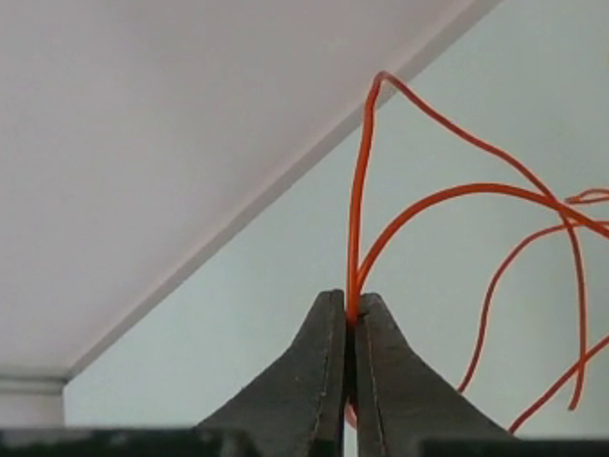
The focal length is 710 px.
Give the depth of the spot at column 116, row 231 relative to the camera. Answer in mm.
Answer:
The spot at column 116, row 231 appears at a camera distance of 779 mm.
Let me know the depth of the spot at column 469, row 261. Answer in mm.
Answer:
The spot at column 469, row 261 sits 548 mm from the camera.
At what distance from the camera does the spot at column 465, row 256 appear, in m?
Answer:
Along the camera's viewing axis, the spot at column 465, row 256 is 0.551 m out.
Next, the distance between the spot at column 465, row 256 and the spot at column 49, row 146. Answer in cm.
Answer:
The spot at column 49, row 146 lies at a distance from the spot at column 465, row 256 of about 38.1 cm.
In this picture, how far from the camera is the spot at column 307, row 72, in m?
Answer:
The distance between the lens and the spot at column 307, row 72 is 0.632 m.
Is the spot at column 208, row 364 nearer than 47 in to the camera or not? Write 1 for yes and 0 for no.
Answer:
1
